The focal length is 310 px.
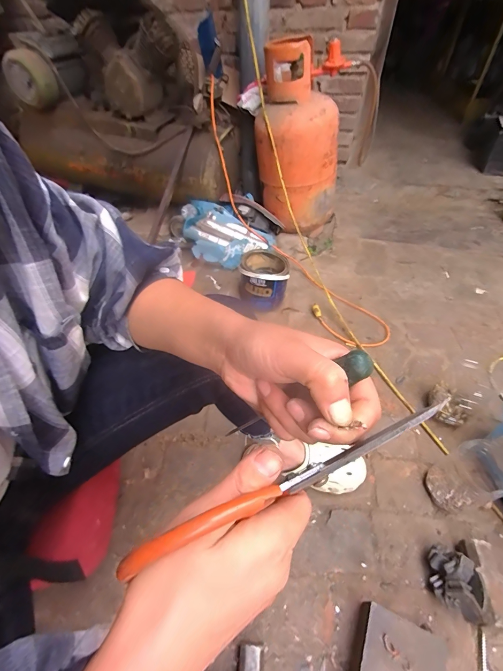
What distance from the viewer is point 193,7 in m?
1.246

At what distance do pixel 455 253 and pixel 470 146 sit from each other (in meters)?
0.840

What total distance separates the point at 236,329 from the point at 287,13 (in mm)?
1587

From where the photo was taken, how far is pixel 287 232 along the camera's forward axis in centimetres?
132.2

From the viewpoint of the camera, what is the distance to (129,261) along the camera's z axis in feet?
1.011

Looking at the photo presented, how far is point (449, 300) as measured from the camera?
3.481ft

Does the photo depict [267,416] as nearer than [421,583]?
Yes

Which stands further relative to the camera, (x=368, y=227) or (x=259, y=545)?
(x=368, y=227)

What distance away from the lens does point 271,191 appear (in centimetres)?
123.2

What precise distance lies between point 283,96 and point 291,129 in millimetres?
107

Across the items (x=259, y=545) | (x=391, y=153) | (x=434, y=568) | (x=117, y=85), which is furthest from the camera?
(x=391, y=153)

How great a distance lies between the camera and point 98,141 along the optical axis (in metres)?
1.232

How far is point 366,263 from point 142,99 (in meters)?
1.037

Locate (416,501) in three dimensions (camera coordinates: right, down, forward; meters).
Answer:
(0.352, 0.353, 0.652)

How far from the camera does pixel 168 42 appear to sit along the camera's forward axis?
1008 mm

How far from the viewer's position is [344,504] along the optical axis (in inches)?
25.63

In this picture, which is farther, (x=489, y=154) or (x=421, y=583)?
(x=489, y=154)

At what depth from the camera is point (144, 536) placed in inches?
24.54

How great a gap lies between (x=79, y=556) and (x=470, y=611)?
0.632 metres

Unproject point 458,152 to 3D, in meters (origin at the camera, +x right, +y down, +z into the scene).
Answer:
(1.122, -0.991, 1.661)

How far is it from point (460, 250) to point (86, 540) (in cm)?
152.1

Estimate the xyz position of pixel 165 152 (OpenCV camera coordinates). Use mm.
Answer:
(-343, -724, 1214)

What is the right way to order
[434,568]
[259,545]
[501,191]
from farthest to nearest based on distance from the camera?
[501,191] → [434,568] → [259,545]
